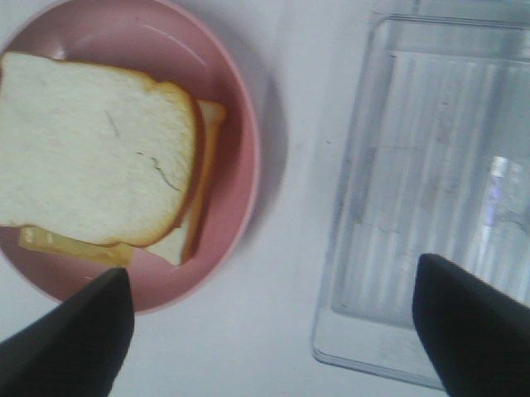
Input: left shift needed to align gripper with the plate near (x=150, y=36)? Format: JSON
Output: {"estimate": true}
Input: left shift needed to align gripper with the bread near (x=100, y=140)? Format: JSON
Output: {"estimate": true}
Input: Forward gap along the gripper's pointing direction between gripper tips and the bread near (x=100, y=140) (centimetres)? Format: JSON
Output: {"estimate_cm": 13}
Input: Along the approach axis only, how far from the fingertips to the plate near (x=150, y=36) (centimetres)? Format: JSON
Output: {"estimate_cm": 19}
